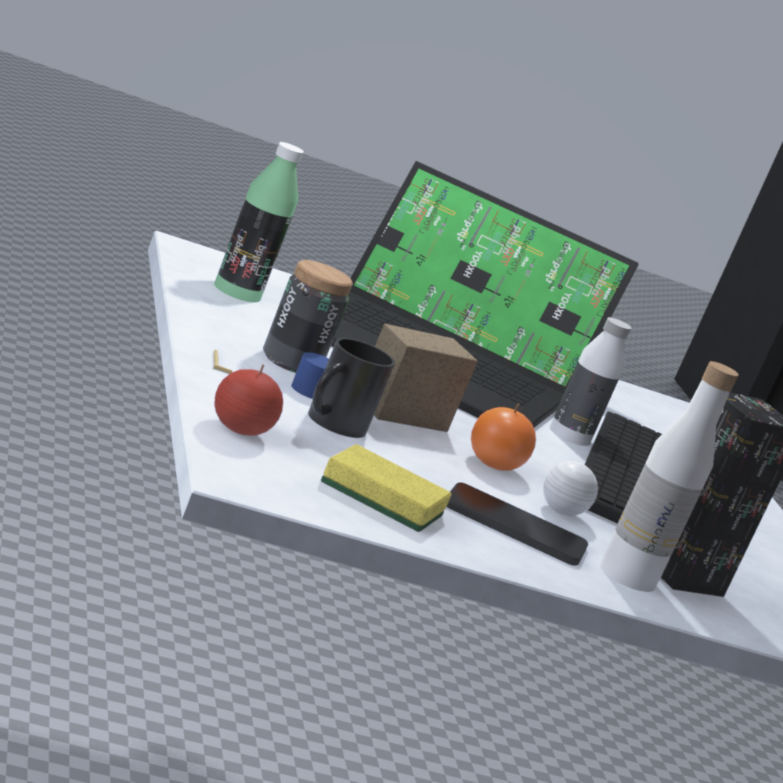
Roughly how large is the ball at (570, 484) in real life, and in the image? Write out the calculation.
Physical size ~ 5.6 cm
Opposite edges: (570, 461), (570, 515)
Apparent size = 515 - 461 = 54 px
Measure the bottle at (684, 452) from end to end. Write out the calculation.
Physical size ~ 23.6 cm
Opposite edges: (623, 584), (725, 366)
Apparent size = sqrt((725 - 623)**2 + (584 - 366)**2) = 241 px
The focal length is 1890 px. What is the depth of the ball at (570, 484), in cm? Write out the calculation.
Depth = focal length * physical size / apparent size = 1890 * 5.6 / 54 = 196.0 cm
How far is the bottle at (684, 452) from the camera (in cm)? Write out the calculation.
Depth = focal length * physical size / apparent size = 1890 * 23.6 / 241 = 185.1 cm
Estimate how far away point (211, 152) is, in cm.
610.4
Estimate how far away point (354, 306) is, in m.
2.347
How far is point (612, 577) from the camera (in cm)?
184.4
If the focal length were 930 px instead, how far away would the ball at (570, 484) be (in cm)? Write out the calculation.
Depth = focal length * physical size / apparent size = 930 * 5.6 / 54 = 96.4 cm
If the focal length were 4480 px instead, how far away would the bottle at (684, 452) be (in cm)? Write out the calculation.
Depth = focal length * physical size / apparent size = 4480 * 23.6 / 241 = 438.7 cm
